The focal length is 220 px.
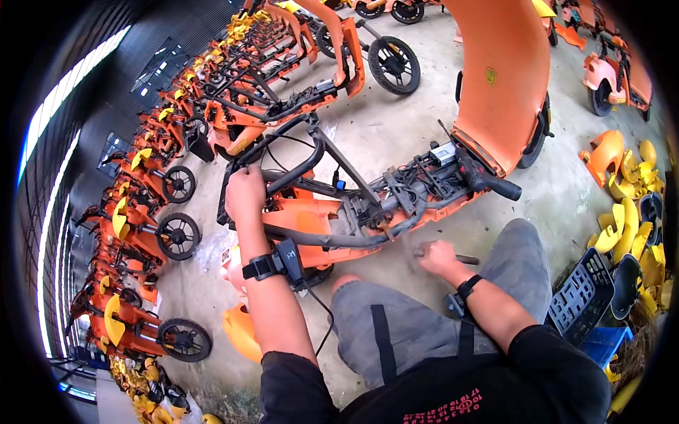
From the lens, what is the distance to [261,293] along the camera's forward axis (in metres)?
0.293

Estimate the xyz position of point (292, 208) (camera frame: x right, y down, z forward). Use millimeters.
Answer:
(-182, -36, 680)

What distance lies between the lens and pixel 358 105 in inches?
46.82

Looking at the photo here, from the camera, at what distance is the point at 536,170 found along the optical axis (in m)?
0.659

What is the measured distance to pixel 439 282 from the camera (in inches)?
29.97

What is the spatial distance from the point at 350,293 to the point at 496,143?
61.7cm

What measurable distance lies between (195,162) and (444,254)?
2.648 meters

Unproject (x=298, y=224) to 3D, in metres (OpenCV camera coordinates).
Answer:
(-0.148, 0.012, 0.622)

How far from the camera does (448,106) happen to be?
3.082ft

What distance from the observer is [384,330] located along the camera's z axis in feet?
1.543

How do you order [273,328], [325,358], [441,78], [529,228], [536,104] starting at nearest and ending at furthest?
[273,328]
[536,104]
[529,228]
[325,358]
[441,78]

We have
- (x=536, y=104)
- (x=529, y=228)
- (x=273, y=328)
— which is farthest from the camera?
(x=529, y=228)

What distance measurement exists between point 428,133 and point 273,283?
0.966 metres

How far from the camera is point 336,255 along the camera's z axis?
0.635 m

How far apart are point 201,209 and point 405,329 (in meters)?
1.657

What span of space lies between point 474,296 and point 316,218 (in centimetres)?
50.7

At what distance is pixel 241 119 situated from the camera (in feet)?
3.630

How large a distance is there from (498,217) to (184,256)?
1.960 m

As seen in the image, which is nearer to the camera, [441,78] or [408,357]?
[408,357]

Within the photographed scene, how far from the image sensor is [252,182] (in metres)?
0.340

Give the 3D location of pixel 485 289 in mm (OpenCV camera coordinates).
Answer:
(297, 151, 391)

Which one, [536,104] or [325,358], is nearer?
[536,104]

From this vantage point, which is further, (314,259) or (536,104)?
(314,259)
